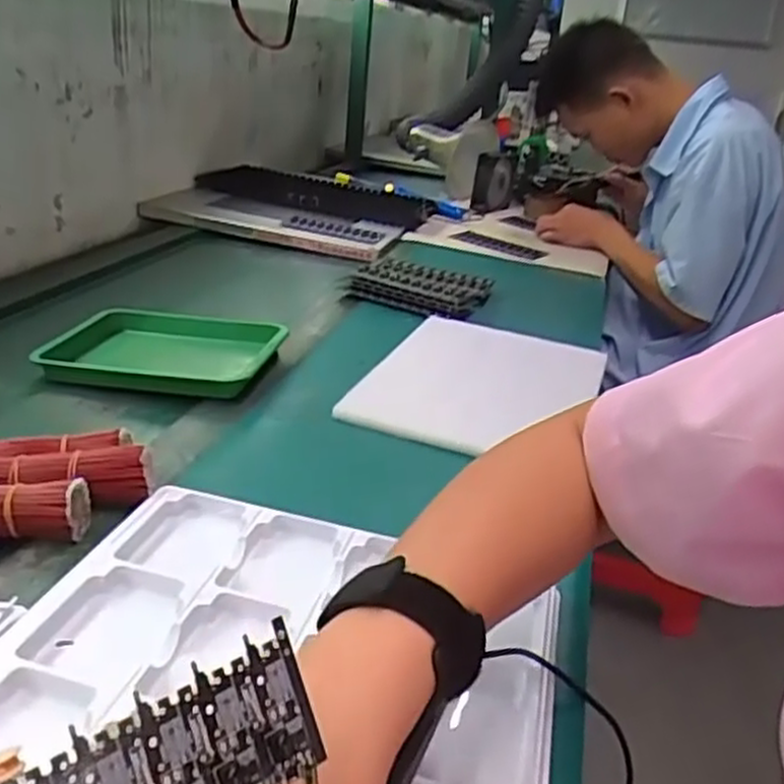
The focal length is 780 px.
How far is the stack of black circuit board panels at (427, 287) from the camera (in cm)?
106.5
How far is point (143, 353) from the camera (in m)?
0.79
